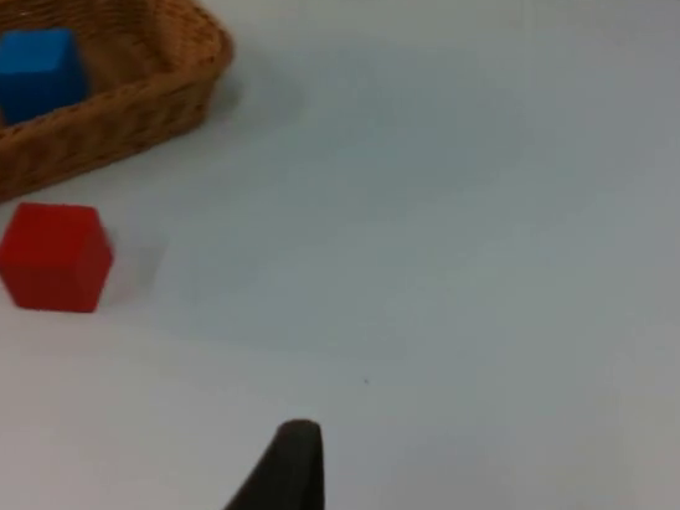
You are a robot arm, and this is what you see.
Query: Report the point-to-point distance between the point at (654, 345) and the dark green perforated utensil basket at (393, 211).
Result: No dark green perforated utensil basket visible.
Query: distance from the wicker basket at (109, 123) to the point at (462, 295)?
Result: 26.9 cm.
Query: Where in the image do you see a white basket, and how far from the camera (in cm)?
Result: White basket not visible.
